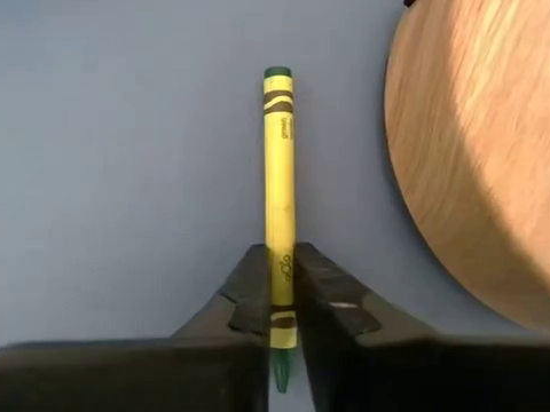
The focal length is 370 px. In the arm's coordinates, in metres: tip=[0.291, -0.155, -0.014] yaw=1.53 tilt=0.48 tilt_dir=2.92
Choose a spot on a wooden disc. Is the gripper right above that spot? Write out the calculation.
Wooden disc: pixel (499, 121)
Spot straight below the gripper: (281, 270)
Gap right in the image ≈ 0.036 m
Gap up in the image ≈ 0.031 m
Image right, in the arm's axes = (cos(yaw), sin(yaw)) = (cos(1.53), sin(1.53)) = (0.041, 0.999)
Image up, in the arm's axes = (-sin(yaw), cos(yaw)) = (-0.999, 0.041)
Move = gap right * image right + gap up * image up = 0.036 * (0.041, 0.999) + 0.031 * (-0.999, 0.041) = (-0.029, 0.037) m
Target = tip + move = (0.291, -0.155) + (-0.029, 0.037) = (0.262, -0.118) m
Distance to move = sqrt((-0.029)^2 + 0.037^2) = 0.047 m
Lined up (within 0.02 m)? 0.047 >= 0.02, so no
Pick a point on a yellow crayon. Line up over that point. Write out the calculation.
Yellow crayon: pixel (276, 81)
Spot straight below the gripper: (281, 270)
Gap right in the image ≈ -0.005 m
Gap up in the image ≈ 0.048 m
Image right, in the arm's axes = (cos(yaw), sin(yaw)) = (cos(1.53), sin(1.53)) = (0.041, 0.999)
Image up, in the arm's axes = (-sin(yaw), cos(yaw)) = (-0.999, 0.041)
Move = gap right * image right + gap up * image up = -0.005 * (0.041, 0.999) + 0.048 * (-0.999, 0.041) = (-0.048, -0.003) m
Target = tip + move = (0.291, -0.155) + (-0.048, -0.003) = (0.243, -0.158) m
Distance to move = sqrt((-0.048)^2 + (-0.003)^2) = 0.048 m
Lined up before moving (within 0.02 m)? 0.048 >= 0.02, so no
